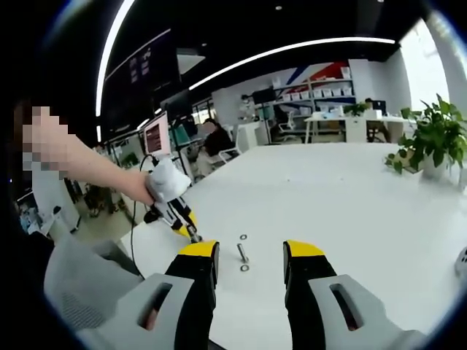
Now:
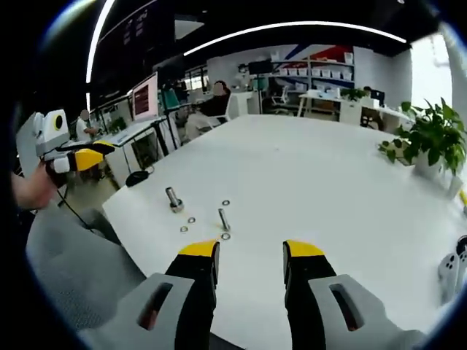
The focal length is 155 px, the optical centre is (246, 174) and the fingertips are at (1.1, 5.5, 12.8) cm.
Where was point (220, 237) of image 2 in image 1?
[239, 268]
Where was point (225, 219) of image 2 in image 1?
[243, 252]
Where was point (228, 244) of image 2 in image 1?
[247, 275]
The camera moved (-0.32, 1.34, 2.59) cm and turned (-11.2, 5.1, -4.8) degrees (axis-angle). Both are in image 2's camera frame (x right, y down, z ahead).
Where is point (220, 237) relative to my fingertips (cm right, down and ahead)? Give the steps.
Match in image 1: (239, 268)
Lens distortion: too large to triangulate
Depth by eye ≈ 29.1 cm
Right of the camera ≈ -5.2 cm
Down from the camera ≈ 12.7 cm
From the fingertips = (right, down, depth) - fingertips = (-5.2, 12.7, 29.1) - (1.1, 5.5, 12.8) = (-6.3, 7.2, 16.3) cm
Between the fingers? no
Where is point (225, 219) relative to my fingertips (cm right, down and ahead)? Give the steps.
Match in image 1: (243, 252)
Lens distortion: small
Corrected for the turn = (243, 252) rotated by (11.2, -5.1, 4.8) degrees = (225, 216)
Parallax in y = 216 - 219 = -3 px, too small to triangulate
Depth by eye ≈ 28.8 cm
Right of the camera ≈ -4.1 cm
Down from the camera ≈ 8.7 cm
From the fingertips = (right, down, depth) - fingertips = (-4.1, 8.7, 28.8) - (1.1, 5.5, 12.8) = (-5.2, 3.2, 16.0) cm
Between the fingers? no
